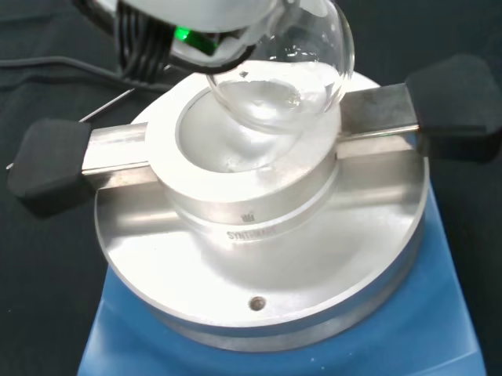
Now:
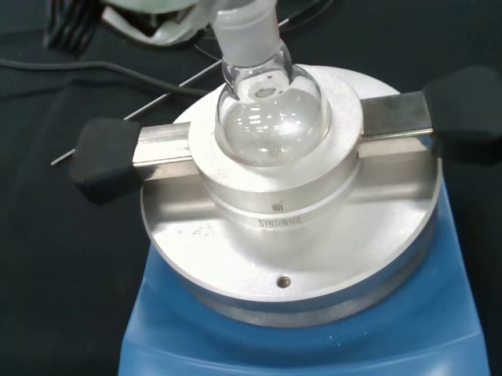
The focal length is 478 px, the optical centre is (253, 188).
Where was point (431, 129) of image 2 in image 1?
[417, 126]
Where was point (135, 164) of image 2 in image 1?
[84, 171]
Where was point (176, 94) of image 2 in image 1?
[140, 89]
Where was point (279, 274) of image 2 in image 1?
[252, 294]
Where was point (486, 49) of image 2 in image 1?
[468, 37]
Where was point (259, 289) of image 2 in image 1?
[229, 313]
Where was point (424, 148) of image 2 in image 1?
[409, 147]
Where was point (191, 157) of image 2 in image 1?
[148, 163]
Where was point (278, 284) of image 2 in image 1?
[252, 306]
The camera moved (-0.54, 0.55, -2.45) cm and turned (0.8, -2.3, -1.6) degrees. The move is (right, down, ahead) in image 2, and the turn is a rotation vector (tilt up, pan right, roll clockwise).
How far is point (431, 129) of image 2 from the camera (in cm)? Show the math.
Same point in image 1: (417, 126)
Lens distortion: small
With the camera's turn undone = (417, 126) rotated by (-0.8, 2.3, 1.6) degrees = (440, 137)
Parallax in x = 440 - 431 = 9 px, too small to triangulate
Depth by eye ≈ 20.1 cm
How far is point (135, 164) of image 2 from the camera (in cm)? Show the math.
Same point in image 1: (84, 171)
Lens distortion: small
With the camera's turn undone = (84, 171) rotated by (-0.8, 2.3, 1.6) degrees = (106, 173)
Parallax in x = 106 - 135 = -29 px
Pixels from centre = 106 - 253 = -147 px
Depth = (focal length × move right - pixels from centre × move ahead) / parallax = (478 × (-0.54) - (-147) × (-2.45)) / (-29) = (-258.12 - 360.15) / (-29) = -618.27 / (-29) = 21.3 cm
